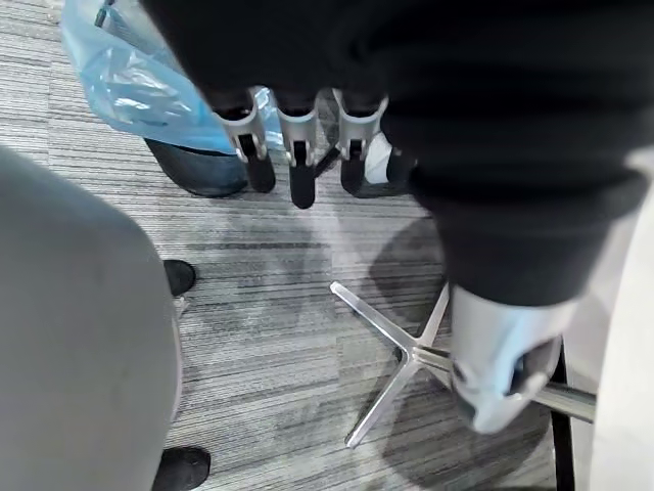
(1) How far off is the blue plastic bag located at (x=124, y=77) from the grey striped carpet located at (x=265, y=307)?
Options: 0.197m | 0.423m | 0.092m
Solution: 0.423m
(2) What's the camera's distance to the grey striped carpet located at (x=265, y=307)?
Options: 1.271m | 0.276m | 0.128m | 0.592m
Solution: 0.592m
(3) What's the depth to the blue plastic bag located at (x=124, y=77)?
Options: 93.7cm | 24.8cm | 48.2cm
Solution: 24.8cm
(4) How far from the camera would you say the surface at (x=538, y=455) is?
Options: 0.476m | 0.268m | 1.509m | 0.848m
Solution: 0.848m
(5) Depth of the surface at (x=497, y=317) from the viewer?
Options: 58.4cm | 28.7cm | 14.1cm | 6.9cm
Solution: 6.9cm
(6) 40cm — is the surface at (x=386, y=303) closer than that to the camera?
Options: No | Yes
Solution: No
